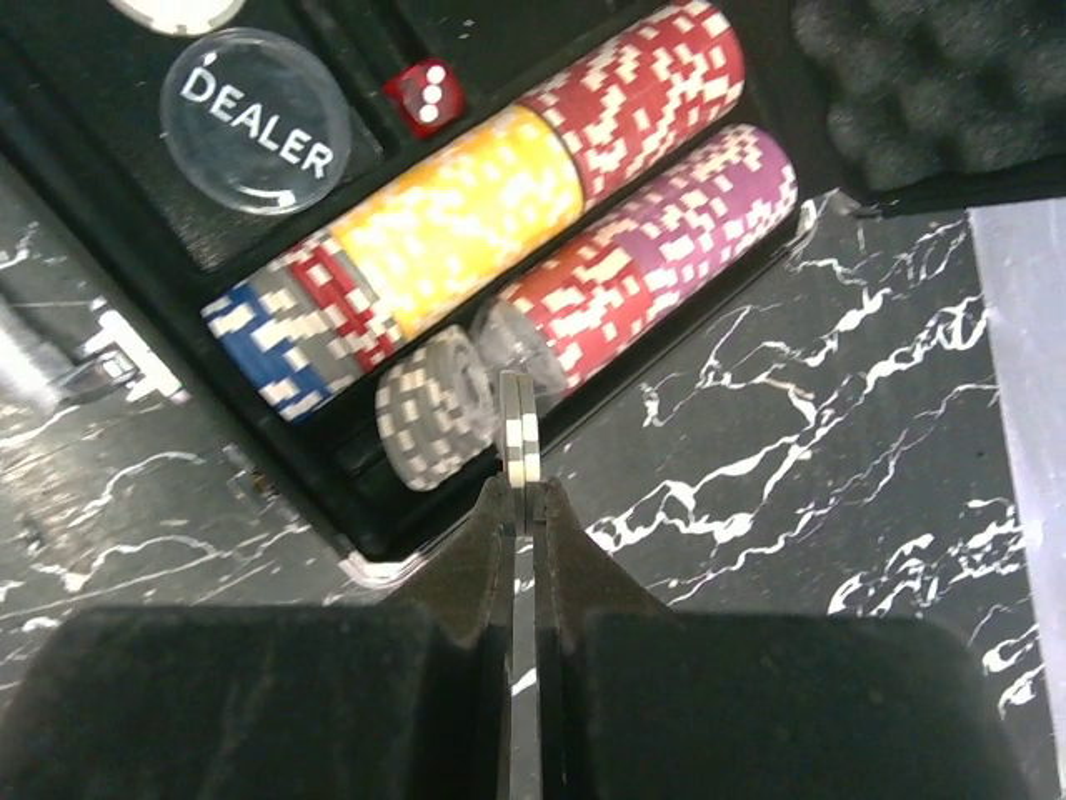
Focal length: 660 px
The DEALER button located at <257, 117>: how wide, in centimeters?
About 5.0 cm, judging by the image.
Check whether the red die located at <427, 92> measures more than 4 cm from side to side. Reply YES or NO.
NO
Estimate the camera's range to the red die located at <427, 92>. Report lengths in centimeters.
Roughly 18.8 cm from the viewpoint.
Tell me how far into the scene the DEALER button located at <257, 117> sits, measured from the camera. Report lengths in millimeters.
184 mm, roughly.
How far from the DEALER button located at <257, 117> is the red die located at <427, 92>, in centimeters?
About 4.9 cm apart.
